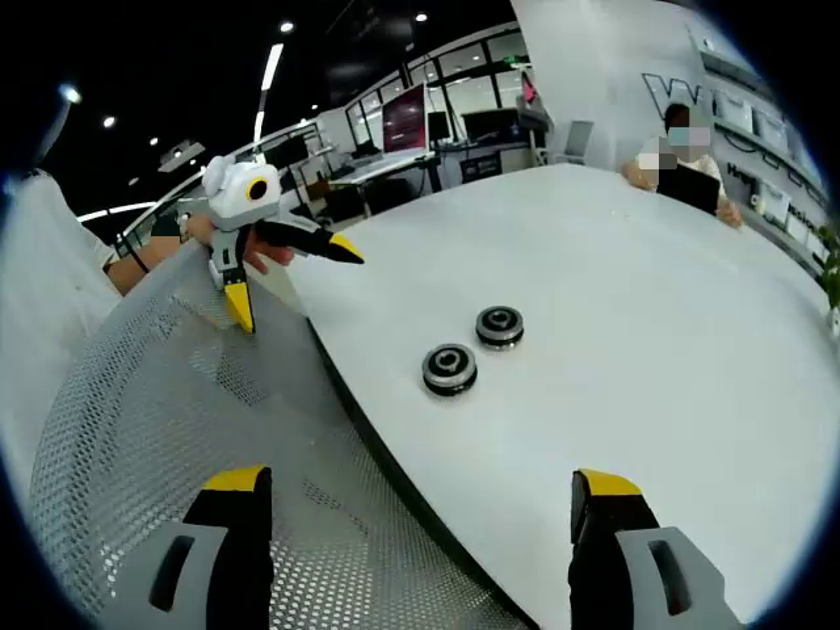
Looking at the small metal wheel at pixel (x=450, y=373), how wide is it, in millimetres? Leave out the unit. 41
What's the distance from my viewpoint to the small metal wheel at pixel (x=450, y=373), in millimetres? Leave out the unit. 204
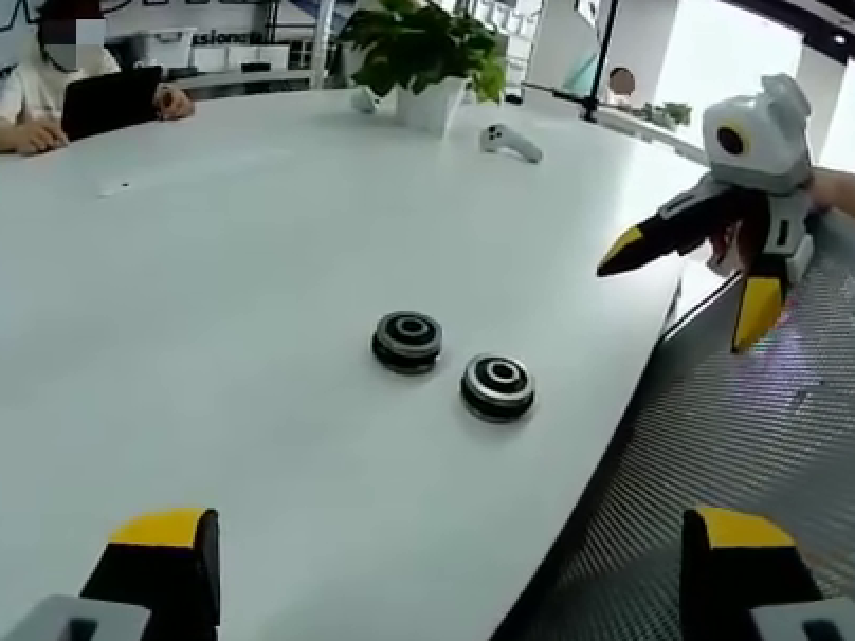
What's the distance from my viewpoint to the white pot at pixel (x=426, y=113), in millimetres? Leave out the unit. 882
